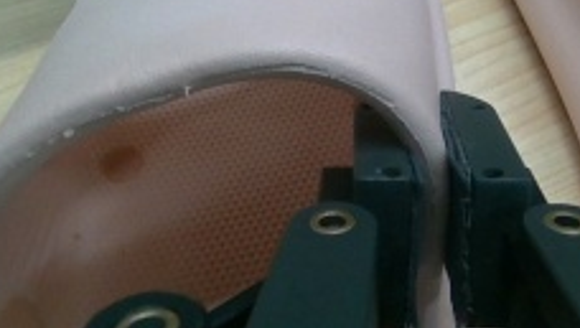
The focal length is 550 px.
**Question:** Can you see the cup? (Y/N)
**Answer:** N

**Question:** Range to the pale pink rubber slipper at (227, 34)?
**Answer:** I'd say 3.8 inches.

